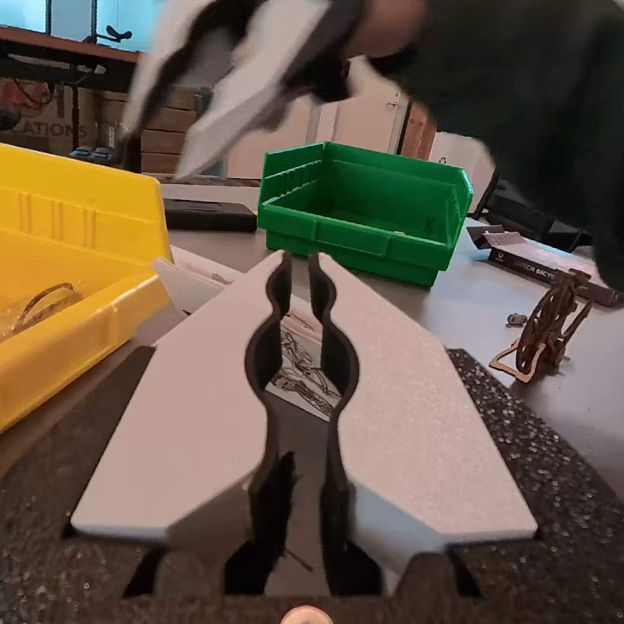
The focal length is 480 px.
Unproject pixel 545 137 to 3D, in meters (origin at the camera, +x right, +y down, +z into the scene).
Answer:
(0.135, -0.101, 0.280)

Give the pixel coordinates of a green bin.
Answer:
(354, 222)

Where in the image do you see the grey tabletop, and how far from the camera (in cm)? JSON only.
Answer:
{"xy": [596, 445], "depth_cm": 29.5}

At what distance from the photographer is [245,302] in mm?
109

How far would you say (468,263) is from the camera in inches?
24.65

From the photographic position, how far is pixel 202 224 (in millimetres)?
550

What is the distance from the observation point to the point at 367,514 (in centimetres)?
7.0

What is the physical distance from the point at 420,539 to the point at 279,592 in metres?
0.13

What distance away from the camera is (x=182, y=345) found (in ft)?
0.31

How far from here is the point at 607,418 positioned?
1.069 feet

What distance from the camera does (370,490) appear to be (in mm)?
69

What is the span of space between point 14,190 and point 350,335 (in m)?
0.29

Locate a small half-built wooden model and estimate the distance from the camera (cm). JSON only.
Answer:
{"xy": [546, 328], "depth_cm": 34.7}

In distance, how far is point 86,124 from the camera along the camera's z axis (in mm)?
3761

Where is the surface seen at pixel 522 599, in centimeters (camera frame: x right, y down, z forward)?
(2.5, 3.4, 5.8)
